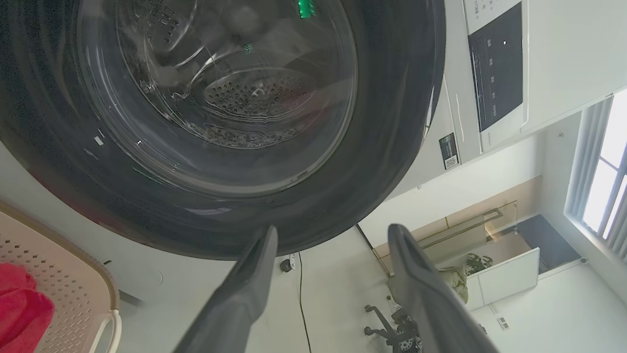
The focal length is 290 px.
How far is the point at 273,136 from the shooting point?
357mm

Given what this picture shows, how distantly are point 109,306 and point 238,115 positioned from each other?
36.8 centimetres

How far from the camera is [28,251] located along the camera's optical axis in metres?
0.348

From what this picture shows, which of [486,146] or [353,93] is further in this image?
[486,146]

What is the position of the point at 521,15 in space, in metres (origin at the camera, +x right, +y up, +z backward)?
(0.255, 0.198, -0.344)

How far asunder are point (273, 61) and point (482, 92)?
27.9 centimetres

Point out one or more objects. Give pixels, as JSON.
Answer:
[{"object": "office chair", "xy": [391, 334]}]

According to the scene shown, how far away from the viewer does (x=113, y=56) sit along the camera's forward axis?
0.282 m

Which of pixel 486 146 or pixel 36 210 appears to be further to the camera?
pixel 486 146

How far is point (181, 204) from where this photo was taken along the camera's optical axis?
1.110ft

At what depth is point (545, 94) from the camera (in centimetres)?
42.7

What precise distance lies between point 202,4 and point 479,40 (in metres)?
0.310

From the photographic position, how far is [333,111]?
0.328 m

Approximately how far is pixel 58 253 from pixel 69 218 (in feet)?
0.200

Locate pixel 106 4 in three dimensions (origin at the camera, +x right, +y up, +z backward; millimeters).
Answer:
(-178, 148, -258)

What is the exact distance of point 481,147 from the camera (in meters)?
0.437

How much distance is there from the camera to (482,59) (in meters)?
0.356
